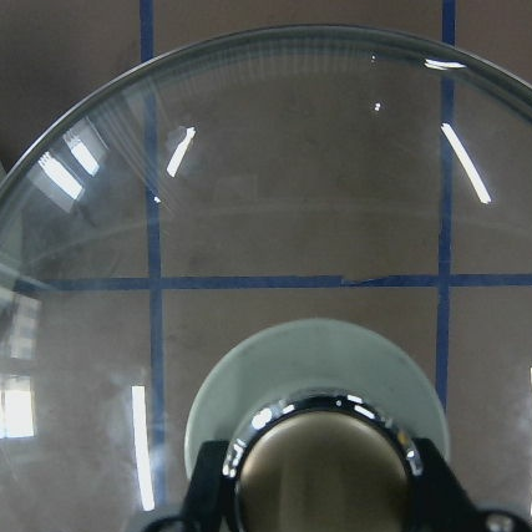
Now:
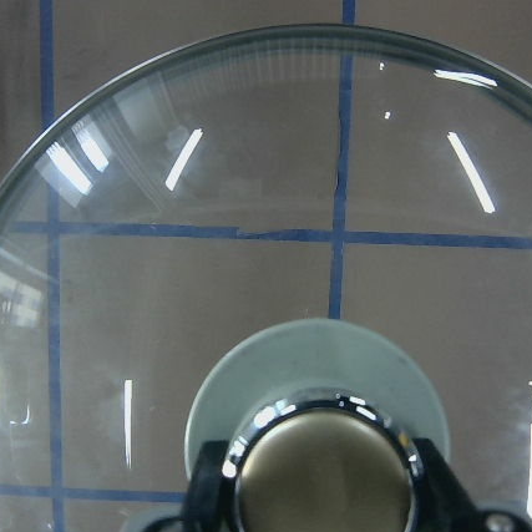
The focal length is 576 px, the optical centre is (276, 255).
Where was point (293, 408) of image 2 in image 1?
moved
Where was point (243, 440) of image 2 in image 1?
moved
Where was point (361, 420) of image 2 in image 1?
moved
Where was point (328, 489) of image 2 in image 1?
moved
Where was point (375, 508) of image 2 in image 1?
moved
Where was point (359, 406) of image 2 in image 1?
moved
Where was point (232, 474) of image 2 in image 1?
moved
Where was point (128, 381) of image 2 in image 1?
hidden
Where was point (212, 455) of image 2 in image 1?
on the gripper
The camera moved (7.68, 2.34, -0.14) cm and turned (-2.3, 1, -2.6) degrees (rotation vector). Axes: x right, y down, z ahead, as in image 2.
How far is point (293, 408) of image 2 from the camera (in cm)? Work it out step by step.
Match in image 1: it moved, so can't triangulate
Estimated depth ≈ 12.9 cm
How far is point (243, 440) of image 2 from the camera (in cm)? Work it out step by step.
Match in image 1: it moved, so can't triangulate
Estimated depth ≈ 13.0 cm
